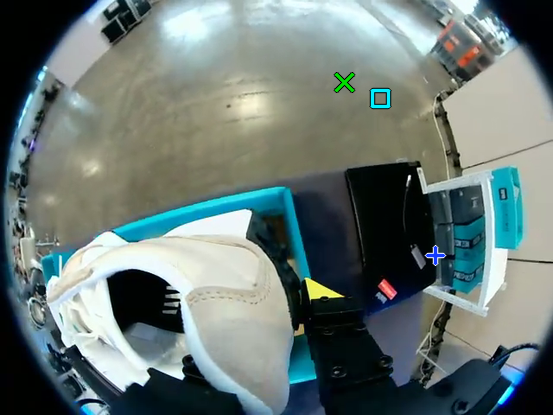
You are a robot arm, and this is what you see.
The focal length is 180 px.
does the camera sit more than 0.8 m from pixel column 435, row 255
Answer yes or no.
No.

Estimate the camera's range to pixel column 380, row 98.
About 1.293 m.

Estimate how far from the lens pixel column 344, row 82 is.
About 1.271 m.

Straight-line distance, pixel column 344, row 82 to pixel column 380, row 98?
About 0.373 m.

